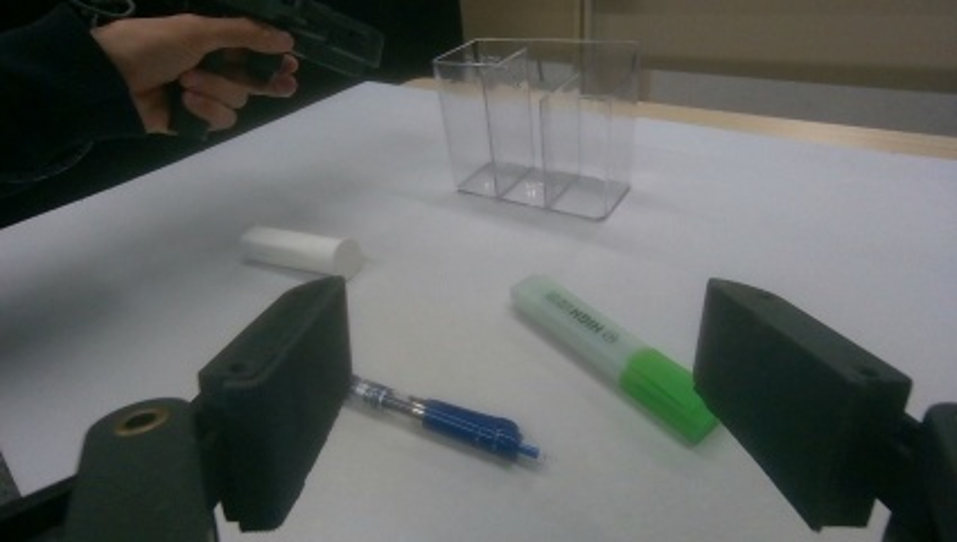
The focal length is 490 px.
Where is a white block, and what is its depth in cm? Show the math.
Position in the image: (301, 251)
Opposite edges: (299, 269), (305, 233)
Size in pixels = √((305 - 299)² + (269 - 233)²) = 36 px
Real size ≈ 2.4 cm
Depth = focal length × real size / size in pixels = 490 × 2.4 / 36 = 32.7 cm
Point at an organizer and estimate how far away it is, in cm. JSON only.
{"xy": [542, 125], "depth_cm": 31.4}
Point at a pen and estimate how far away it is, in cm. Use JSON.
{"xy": [445, 421], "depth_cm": 20.9}
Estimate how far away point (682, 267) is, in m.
0.286
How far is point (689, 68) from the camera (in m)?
1.595
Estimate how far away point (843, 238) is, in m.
0.289
